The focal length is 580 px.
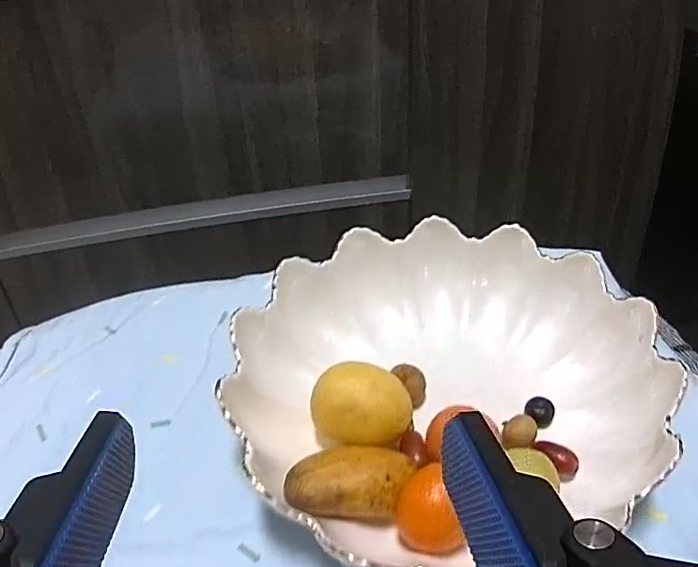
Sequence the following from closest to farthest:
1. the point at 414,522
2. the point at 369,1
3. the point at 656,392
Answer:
1. the point at 414,522
2. the point at 656,392
3. the point at 369,1

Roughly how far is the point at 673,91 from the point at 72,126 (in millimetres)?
808

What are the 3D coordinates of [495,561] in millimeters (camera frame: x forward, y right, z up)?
(88, 26, -47)

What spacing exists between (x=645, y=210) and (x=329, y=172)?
1.688ft

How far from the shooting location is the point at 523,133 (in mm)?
752

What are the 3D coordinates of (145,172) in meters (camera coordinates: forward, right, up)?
(0.672, -0.249, 0.137)

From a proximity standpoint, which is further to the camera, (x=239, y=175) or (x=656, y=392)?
(x=239, y=175)

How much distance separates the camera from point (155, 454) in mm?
354

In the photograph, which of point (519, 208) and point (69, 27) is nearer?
point (69, 27)

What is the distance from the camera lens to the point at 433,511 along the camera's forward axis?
272mm

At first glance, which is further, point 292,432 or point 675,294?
point 675,294

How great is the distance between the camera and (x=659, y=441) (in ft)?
0.944

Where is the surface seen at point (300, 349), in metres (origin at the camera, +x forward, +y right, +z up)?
(0.395, -0.033, -0.045)

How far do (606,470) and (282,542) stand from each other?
199 millimetres

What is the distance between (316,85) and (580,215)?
0.470 m

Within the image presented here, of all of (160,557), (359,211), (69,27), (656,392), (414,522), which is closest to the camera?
(414,522)

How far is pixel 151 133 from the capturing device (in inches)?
25.40

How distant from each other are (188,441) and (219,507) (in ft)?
0.188

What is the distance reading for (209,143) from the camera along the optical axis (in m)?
0.669

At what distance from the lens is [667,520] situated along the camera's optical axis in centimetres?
29.7

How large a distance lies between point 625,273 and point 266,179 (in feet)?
2.054

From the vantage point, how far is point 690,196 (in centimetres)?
72.8

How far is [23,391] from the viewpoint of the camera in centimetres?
38.8
